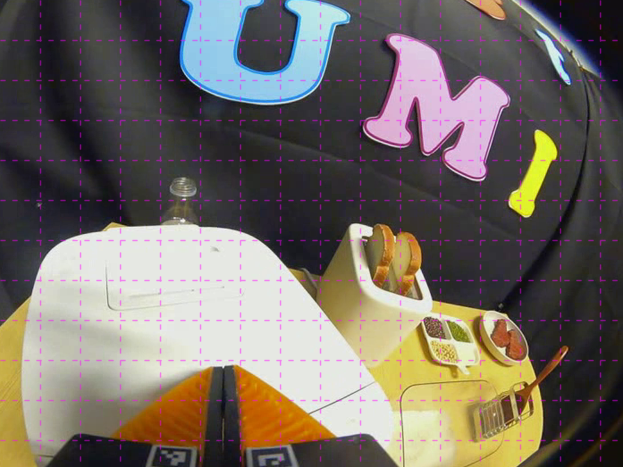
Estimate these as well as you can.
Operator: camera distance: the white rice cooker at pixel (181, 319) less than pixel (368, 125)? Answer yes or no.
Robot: yes
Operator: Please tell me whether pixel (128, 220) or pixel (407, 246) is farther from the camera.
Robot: pixel (128, 220)
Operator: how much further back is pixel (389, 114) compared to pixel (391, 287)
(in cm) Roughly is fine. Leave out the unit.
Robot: 13
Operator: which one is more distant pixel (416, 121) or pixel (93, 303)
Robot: pixel (416, 121)
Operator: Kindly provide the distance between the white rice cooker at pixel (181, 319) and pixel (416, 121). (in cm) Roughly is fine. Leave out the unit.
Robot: 58
